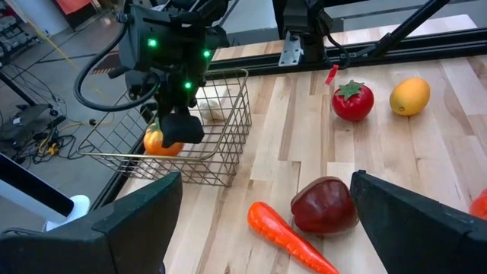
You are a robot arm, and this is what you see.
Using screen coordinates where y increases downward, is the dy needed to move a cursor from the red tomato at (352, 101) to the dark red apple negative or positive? positive
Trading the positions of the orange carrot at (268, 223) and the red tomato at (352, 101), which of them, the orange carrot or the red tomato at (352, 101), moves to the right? the orange carrot
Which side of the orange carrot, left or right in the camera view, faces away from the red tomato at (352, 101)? left
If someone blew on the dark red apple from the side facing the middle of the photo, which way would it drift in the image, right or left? right
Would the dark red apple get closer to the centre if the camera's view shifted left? no
